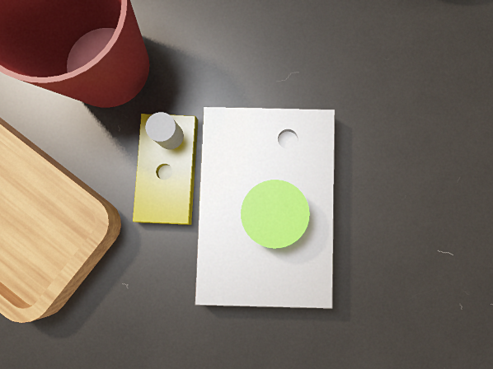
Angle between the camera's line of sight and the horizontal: 81 deg
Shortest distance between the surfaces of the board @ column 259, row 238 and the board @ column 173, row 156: 0.7 centimetres
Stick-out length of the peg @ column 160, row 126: 2.5 centimetres
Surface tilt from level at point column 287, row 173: 0 deg
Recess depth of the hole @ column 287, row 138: 0.7 centimetres
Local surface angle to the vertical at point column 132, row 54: 9 deg
